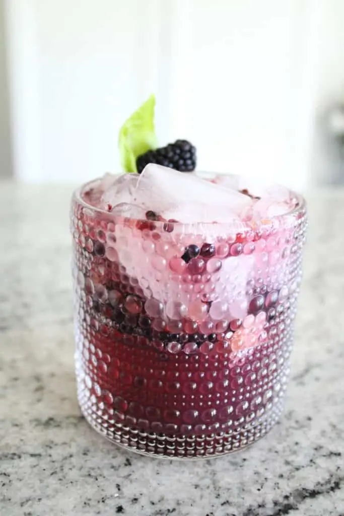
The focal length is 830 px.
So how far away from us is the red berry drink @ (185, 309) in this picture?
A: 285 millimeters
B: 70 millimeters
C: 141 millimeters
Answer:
A
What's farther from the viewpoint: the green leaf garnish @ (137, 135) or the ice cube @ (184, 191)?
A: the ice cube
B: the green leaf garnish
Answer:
B
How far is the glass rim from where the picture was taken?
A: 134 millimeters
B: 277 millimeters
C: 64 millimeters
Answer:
B
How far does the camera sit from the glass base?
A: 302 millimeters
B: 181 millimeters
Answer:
A
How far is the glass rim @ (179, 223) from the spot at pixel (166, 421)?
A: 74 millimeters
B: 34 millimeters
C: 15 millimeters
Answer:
A
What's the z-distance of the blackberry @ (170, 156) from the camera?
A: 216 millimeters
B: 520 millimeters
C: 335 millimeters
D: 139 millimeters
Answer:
C
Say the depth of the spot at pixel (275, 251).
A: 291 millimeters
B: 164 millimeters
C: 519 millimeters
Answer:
A
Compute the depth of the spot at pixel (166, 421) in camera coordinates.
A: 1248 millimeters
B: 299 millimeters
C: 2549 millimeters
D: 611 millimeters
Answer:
B
